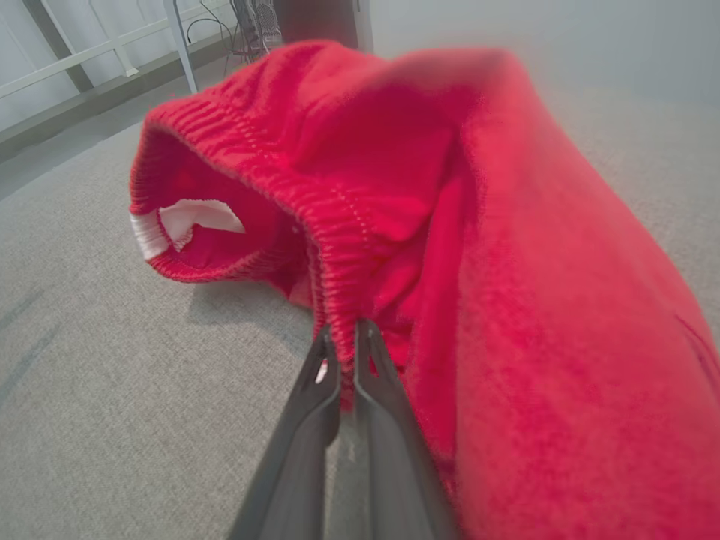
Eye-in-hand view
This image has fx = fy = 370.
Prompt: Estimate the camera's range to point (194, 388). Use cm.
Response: 13.8 cm

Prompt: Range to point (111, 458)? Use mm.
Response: 123 mm

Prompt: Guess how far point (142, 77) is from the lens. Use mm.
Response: 1612 mm

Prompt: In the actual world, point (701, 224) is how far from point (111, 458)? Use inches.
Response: 9.9 in

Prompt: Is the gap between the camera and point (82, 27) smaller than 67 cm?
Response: no

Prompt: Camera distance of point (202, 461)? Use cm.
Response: 11.7 cm

